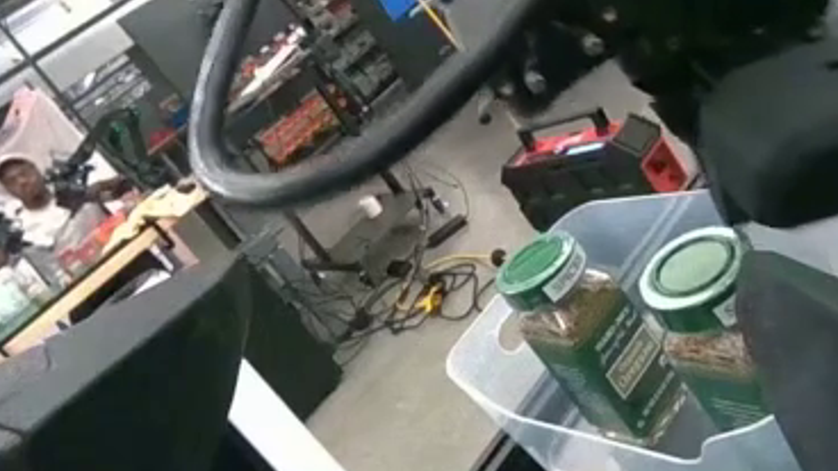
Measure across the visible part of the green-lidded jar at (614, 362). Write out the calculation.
True span ≈ 11.3 cm
Opposite edges: (523, 246), (665, 427)
Span in pixels = √((665 - 523)² + (427 - 246)²) = 230 px
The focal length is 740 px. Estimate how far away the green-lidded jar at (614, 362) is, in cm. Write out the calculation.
Distance = focal length · true span / span in pixels = 740 · 11.3 / 230 = 36.4 cm
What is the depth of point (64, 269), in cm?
273.1
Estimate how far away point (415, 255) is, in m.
3.328
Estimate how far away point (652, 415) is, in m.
0.357
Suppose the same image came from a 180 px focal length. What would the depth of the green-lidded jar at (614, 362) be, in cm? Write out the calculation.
Distance = focal length · true span / span in pixels = 180 · 11.3 / 230 = 8.8 cm
